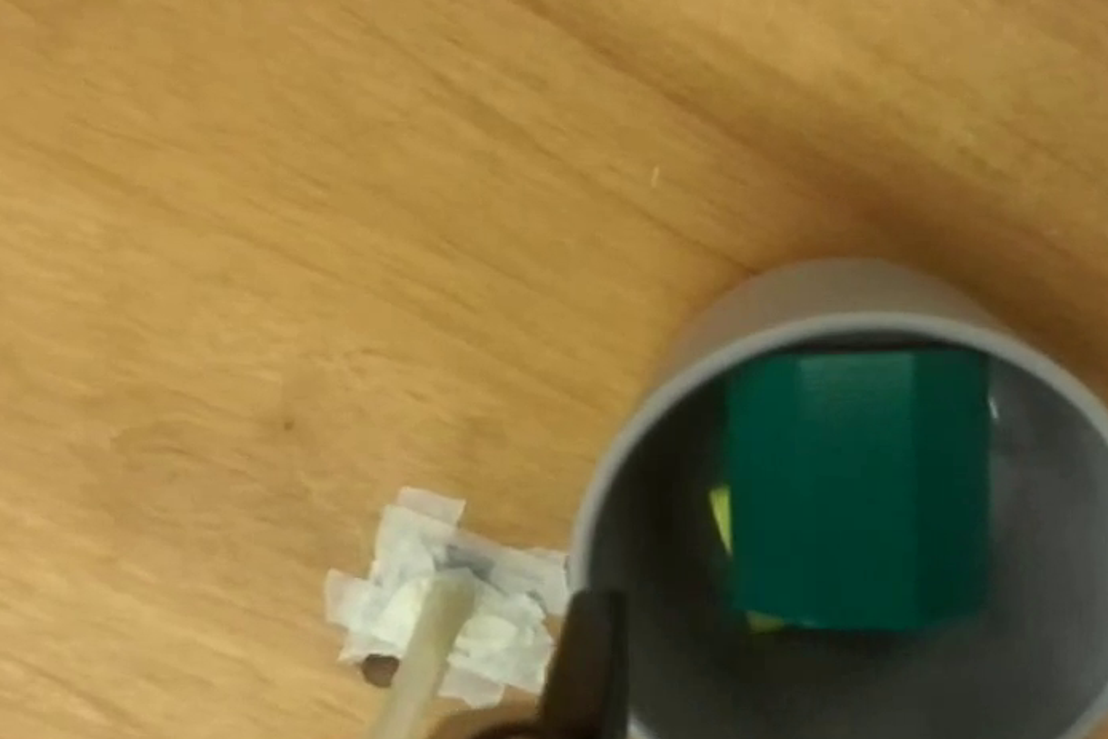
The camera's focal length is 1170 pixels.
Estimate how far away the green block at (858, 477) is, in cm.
18.0
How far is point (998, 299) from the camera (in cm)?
21.3
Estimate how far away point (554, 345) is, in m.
0.22
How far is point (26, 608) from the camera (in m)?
0.24
